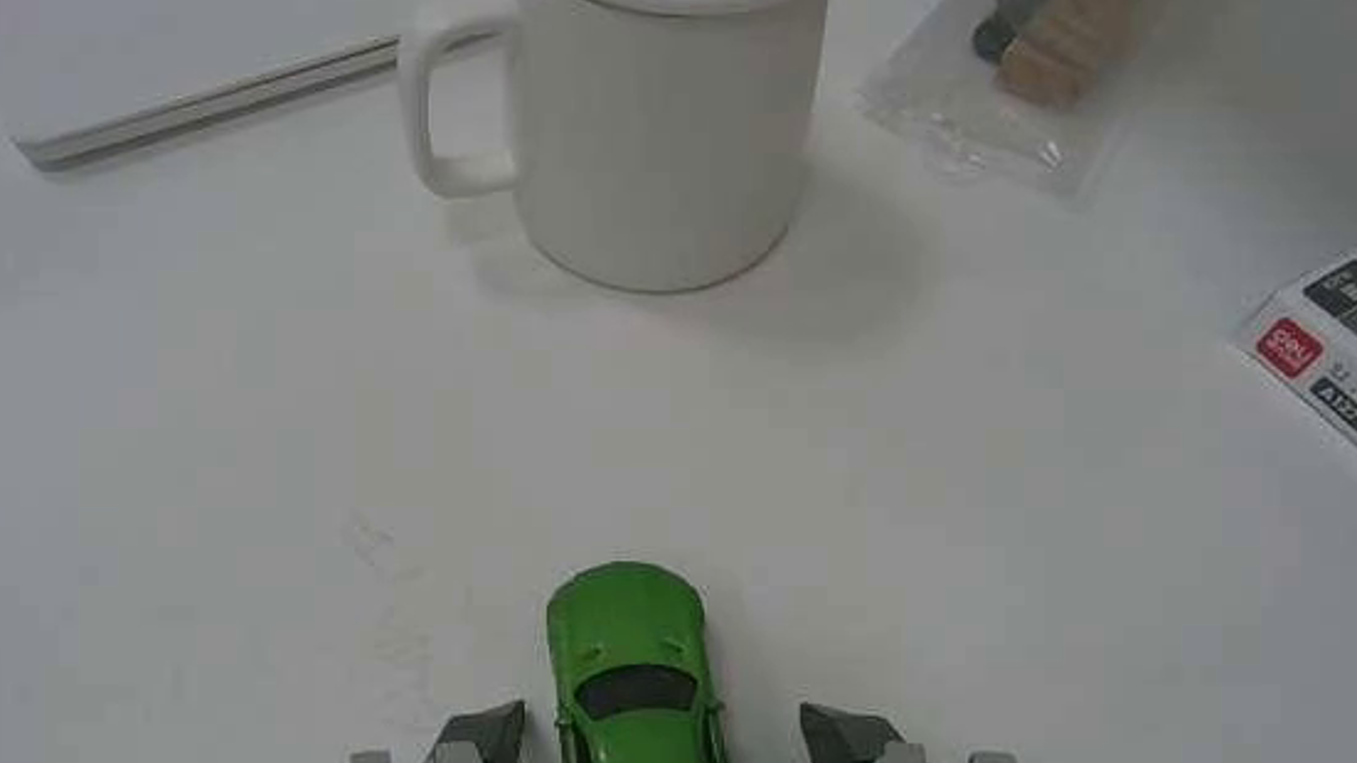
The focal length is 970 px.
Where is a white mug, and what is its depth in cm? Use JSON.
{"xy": [661, 97], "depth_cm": 23.9}
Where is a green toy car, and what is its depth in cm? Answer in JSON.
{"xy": [636, 692], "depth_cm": 21.1}
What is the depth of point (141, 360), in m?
0.28
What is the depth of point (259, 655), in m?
0.23
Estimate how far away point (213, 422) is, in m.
0.27
